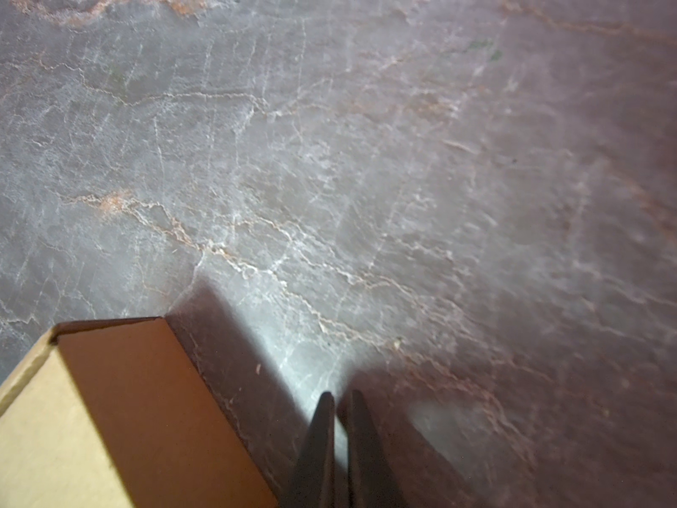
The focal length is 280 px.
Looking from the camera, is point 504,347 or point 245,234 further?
point 245,234

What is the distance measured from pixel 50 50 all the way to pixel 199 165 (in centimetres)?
14.0

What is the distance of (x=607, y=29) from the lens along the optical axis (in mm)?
91

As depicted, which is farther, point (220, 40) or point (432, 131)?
point (220, 40)

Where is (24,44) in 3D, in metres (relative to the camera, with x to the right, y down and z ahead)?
(-0.199, -0.124, 0.175)

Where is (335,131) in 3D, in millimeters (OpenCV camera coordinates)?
(-1, -46, 113)

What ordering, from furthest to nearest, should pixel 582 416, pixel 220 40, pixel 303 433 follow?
pixel 220 40
pixel 303 433
pixel 582 416

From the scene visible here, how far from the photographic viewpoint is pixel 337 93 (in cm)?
11.4

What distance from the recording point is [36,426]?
8.7cm

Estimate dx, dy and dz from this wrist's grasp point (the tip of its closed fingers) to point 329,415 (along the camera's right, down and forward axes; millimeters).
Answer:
(-1, -5, -13)

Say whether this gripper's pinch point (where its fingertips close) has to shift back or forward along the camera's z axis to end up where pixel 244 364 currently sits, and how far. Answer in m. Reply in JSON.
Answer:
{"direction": "forward", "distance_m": 0.018}

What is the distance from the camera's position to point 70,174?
0.152 metres

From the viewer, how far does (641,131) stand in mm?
86

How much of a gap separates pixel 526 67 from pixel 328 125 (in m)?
0.071

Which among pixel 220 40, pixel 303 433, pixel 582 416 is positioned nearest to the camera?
pixel 582 416

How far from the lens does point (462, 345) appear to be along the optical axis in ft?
0.308

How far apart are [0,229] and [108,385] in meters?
0.153

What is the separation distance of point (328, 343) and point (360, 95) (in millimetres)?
90

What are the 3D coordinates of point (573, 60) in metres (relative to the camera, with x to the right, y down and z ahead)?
(0.077, -0.060, 0.093)

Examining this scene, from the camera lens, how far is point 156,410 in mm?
96

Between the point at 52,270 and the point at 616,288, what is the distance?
240 millimetres

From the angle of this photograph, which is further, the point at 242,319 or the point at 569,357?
the point at 242,319

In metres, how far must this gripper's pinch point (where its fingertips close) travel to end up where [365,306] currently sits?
0.033

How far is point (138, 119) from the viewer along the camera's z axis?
14.3cm

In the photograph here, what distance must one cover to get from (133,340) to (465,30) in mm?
163

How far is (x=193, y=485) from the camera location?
89mm

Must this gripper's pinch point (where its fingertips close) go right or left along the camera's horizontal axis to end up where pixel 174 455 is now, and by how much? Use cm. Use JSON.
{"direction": "left", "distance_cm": 5.0}
